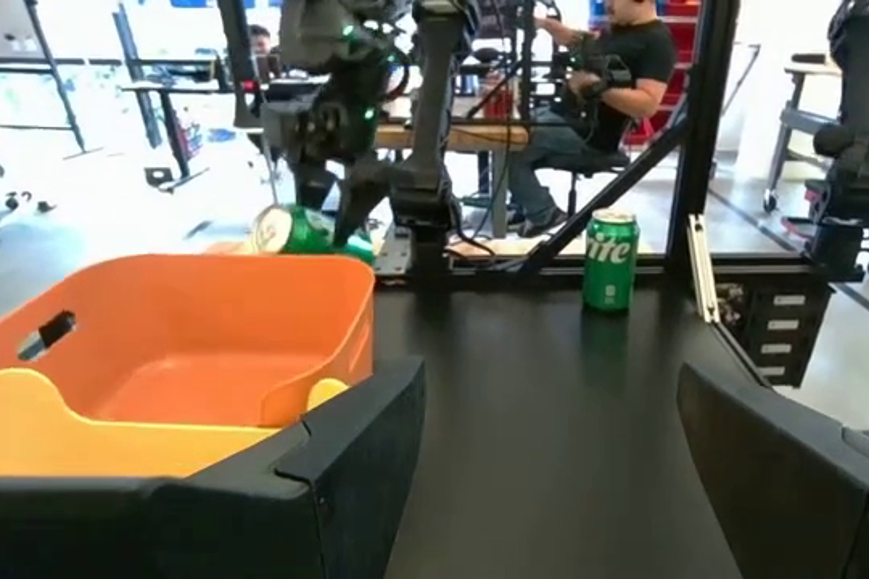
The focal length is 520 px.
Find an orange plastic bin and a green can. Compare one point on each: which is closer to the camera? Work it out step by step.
Orange plastic bin: pixel (171, 338), depth ≈ 53.7 cm
Green can: pixel (610, 235), depth ≈ 63.2 cm
Compare the depths: 53.7 < 63.2
Answer: orange plastic bin
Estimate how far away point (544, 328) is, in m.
0.642
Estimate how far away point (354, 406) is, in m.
0.080
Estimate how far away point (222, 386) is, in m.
0.527
